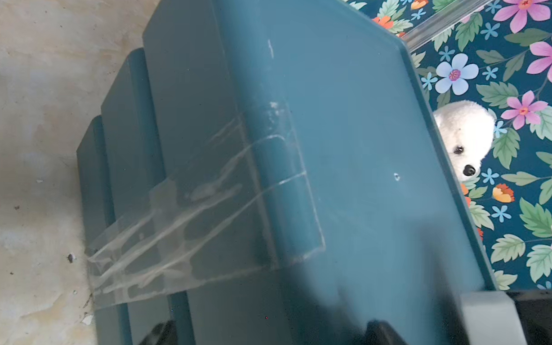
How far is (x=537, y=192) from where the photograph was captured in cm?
59.1

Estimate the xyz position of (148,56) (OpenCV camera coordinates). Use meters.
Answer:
(-0.068, -0.058, 0.159)

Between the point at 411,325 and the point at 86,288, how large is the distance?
23.7cm

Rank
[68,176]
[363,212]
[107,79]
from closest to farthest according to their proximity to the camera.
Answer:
[363,212]
[68,176]
[107,79]

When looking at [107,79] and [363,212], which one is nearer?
[363,212]

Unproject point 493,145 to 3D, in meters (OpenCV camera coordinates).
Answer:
(0.467, -0.054, 0.642)

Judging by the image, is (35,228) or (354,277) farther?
(35,228)

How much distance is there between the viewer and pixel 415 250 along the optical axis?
0.148 m

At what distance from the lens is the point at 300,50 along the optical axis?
0.444ft

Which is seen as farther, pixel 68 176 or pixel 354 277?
pixel 68 176

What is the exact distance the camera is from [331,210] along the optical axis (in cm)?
11.1

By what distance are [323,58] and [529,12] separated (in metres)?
0.703

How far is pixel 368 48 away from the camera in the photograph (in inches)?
7.55

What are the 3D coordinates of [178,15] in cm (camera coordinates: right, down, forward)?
(-4.5, -6.8, 13.7)

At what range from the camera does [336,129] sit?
0.135 metres

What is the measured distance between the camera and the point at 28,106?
0.250m

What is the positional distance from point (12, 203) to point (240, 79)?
222 millimetres

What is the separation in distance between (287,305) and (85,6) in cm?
36.4

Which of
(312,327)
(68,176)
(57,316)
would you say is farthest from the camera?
(68,176)

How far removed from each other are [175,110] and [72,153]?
177 mm

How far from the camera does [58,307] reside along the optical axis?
0.222m

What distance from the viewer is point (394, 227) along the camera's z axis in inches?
5.57

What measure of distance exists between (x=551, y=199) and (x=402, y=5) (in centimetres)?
47.1
